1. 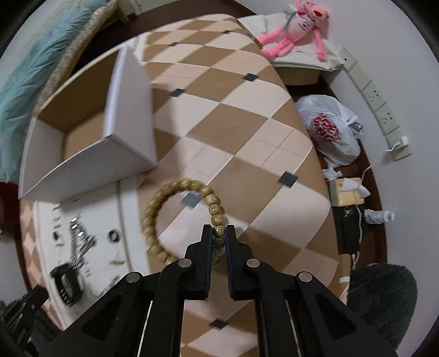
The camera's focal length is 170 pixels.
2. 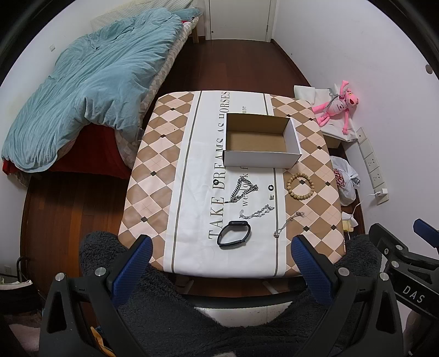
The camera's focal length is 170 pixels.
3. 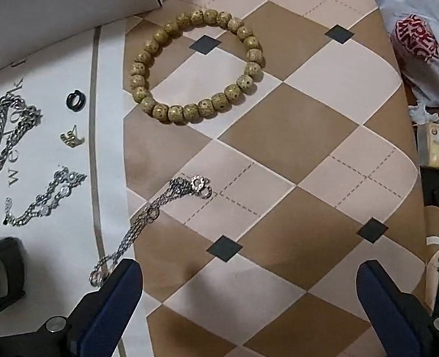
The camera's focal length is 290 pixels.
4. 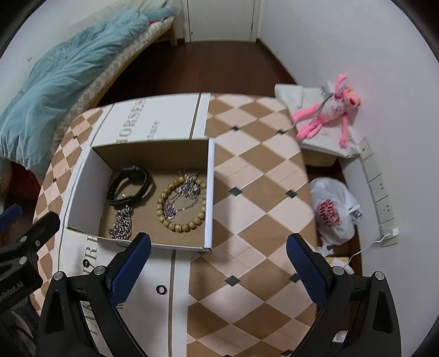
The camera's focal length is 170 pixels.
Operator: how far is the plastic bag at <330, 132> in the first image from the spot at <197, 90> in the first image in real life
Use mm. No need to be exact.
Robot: 441
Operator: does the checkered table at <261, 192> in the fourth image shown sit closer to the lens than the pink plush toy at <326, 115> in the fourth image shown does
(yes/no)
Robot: Yes.
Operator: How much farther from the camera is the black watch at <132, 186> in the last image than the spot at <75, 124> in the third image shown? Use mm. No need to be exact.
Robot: 63
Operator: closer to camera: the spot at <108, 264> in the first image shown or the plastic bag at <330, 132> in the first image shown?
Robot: spot at <108, 264> in the first image shown
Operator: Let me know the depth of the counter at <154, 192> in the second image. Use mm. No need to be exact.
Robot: 393
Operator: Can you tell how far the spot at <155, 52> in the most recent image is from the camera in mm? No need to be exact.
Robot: 1492
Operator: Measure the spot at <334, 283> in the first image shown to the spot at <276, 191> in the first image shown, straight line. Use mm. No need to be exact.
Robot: 110
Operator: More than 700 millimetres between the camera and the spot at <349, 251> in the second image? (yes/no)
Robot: No.
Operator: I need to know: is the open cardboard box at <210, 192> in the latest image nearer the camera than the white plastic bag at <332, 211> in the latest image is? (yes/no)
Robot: Yes.
